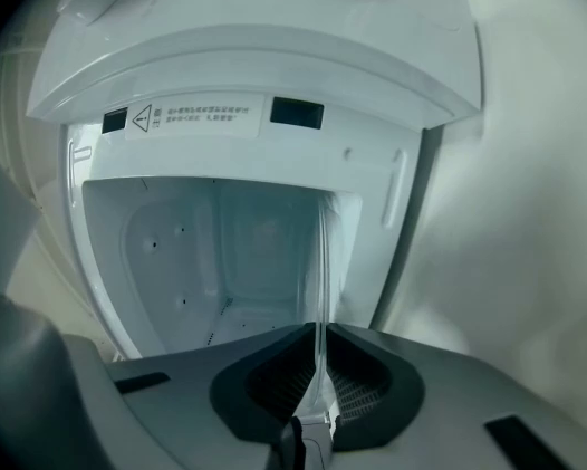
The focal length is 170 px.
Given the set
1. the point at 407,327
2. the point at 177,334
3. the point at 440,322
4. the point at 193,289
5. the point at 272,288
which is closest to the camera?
the point at 440,322

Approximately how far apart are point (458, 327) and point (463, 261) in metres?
0.034

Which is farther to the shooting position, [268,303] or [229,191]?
[268,303]

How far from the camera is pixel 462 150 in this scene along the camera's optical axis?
5.7cm

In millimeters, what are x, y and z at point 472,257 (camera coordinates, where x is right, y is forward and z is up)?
(83, 52, -9)

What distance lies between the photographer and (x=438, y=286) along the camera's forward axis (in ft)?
0.233

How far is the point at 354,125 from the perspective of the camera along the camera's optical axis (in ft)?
0.215

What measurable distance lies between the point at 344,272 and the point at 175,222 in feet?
0.780

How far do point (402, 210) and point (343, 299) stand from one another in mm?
63

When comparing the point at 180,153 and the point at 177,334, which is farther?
the point at 177,334

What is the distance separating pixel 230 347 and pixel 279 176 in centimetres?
8.3

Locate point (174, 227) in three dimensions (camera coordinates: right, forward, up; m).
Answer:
(-0.168, 0.220, 0.012)

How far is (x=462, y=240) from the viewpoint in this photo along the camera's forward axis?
0.059 meters

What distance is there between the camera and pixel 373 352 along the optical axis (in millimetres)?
61

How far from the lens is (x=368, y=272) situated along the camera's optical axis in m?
0.090

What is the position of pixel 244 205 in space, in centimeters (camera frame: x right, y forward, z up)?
(-9.4, 32.6, 5.6)

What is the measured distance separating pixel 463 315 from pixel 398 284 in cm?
5.3

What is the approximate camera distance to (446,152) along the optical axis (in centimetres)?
6.7

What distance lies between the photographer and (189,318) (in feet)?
0.801

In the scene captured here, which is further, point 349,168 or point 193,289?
point 193,289

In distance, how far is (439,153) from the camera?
0.073 m

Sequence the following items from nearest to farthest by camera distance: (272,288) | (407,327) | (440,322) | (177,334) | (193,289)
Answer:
1. (440,322)
2. (407,327)
3. (177,334)
4. (193,289)
5. (272,288)

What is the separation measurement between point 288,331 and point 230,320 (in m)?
0.301
